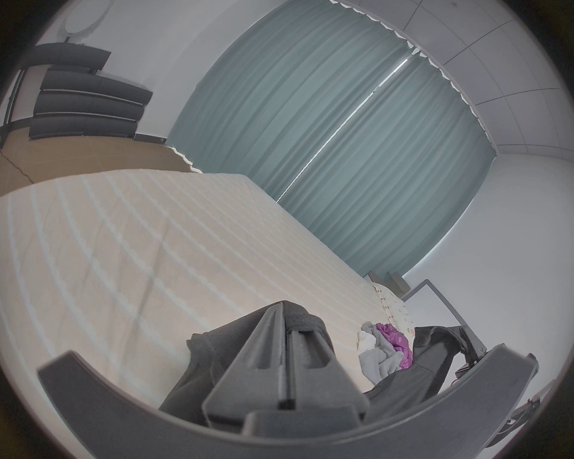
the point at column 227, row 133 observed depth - 1.39 m
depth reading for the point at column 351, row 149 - 1.26 m
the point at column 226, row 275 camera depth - 0.37 m
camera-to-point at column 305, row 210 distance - 1.51 m
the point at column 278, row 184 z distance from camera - 1.47 m
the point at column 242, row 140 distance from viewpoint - 1.39 m
